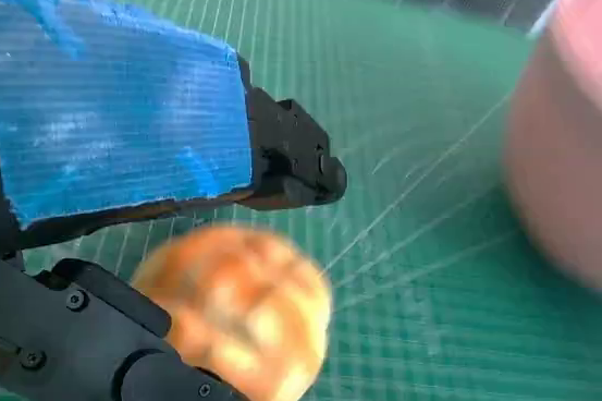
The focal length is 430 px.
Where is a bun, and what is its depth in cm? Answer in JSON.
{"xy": [242, 312], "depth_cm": 12.5}
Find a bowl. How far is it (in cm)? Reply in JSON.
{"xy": [564, 133], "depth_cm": 17.5}
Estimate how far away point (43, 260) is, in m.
0.173
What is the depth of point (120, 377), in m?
0.080
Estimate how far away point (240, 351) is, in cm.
12.1
